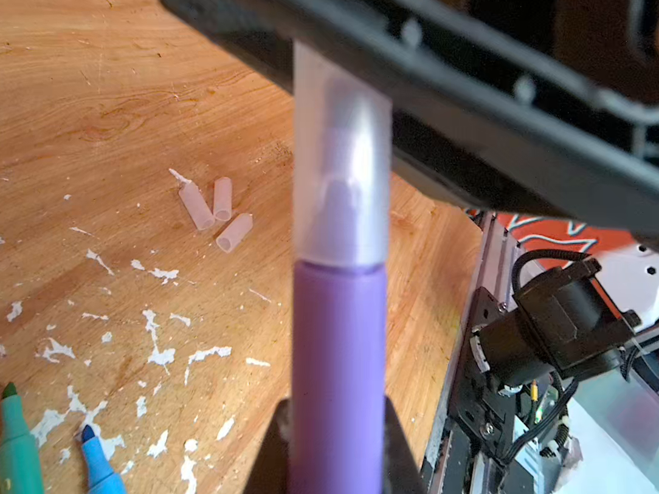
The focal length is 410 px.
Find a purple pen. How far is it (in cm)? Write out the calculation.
Location: (353, 308)
Edge pixels: (293, 301), (386, 303)
Apparent size = √((386 − 293)² + (303 − 301)²) = 93 px
Physical size ≈ 1.4 cm
Depth = focal length × physical size / apparent size = 410 × 1.4 / 93 = 6.2 cm
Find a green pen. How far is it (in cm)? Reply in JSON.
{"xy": [20, 475], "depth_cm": 18.2}
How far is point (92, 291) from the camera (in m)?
0.26
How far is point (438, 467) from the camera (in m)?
0.34
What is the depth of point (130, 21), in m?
0.45
